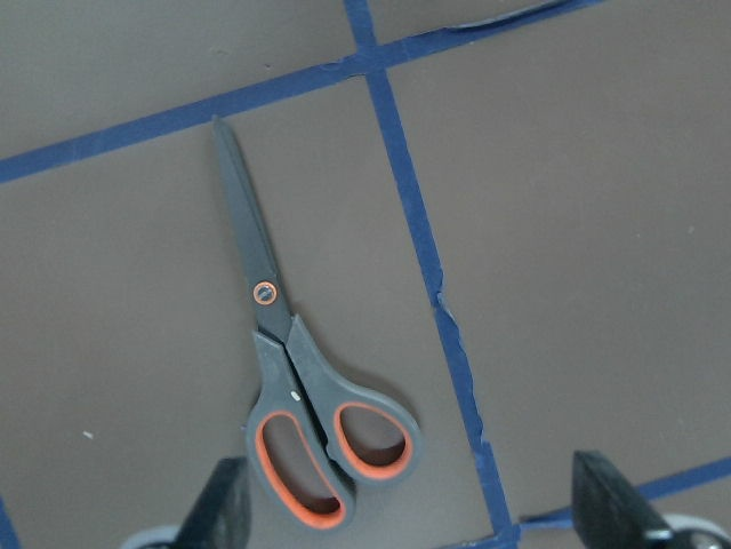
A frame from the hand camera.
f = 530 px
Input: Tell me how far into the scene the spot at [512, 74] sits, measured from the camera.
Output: 240 mm
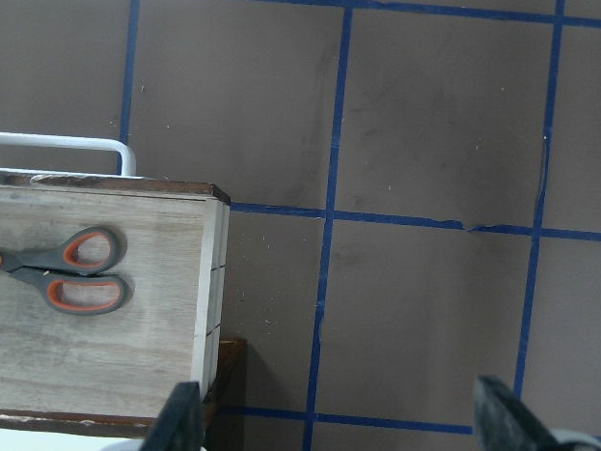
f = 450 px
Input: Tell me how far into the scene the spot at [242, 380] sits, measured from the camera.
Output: 526 mm
